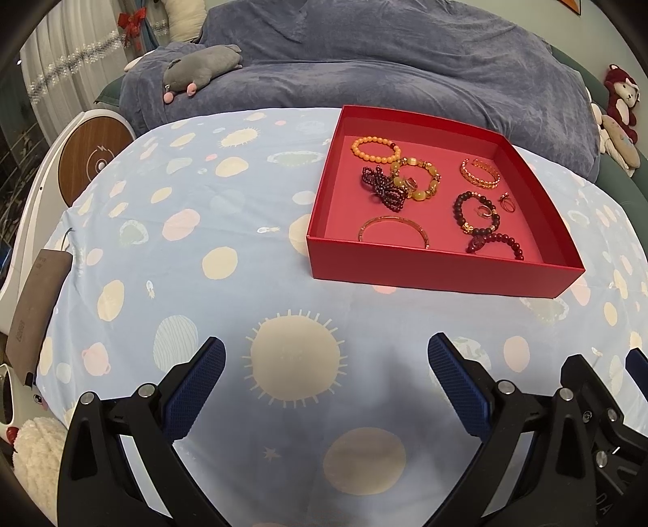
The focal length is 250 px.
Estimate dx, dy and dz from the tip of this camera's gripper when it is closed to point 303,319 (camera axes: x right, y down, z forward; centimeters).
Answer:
(-1.5, 0.5, 4.3)

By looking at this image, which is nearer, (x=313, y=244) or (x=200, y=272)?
(x=313, y=244)

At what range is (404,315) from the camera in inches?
6.76

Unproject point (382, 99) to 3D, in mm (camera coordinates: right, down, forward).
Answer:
(189, -535, 674)

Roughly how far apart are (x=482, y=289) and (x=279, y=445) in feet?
0.61

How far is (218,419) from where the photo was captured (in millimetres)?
131

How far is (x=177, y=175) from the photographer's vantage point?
0.963ft

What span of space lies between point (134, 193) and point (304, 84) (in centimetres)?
69.5

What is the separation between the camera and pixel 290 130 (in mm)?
344

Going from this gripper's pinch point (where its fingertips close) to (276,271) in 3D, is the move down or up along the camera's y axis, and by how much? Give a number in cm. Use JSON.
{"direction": "up", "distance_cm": 2.9}

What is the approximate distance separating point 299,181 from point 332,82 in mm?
675

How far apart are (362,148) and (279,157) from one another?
108mm

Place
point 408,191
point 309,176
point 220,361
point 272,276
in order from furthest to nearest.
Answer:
1. point 309,176
2. point 408,191
3. point 272,276
4. point 220,361

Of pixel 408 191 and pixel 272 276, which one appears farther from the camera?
pixel 408 191

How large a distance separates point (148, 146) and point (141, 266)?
35.7 cm

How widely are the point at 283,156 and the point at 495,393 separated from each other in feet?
1.04

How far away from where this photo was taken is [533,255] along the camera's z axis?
195mm

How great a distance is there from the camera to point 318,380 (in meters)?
0.15

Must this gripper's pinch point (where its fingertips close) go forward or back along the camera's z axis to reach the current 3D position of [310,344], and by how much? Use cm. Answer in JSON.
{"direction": "forward", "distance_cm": 3.3}

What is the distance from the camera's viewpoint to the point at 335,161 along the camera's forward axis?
0.25 meters

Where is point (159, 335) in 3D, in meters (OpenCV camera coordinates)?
(-0.135, 0.058, 0.165)

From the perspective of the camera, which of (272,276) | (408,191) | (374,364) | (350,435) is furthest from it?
(408,191)

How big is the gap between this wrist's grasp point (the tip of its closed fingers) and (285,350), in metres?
0.05

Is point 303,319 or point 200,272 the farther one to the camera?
point 200,272

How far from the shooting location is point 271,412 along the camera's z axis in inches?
5.35

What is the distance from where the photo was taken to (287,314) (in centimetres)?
17.6

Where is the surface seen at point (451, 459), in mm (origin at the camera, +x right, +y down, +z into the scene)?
(83, 128, 109)
